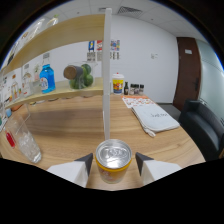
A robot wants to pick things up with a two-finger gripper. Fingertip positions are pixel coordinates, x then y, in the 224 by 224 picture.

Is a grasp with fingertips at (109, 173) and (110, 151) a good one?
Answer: No

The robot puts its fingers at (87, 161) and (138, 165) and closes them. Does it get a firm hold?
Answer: Yes

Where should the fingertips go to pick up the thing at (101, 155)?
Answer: [[90, 159], [135, 162]]

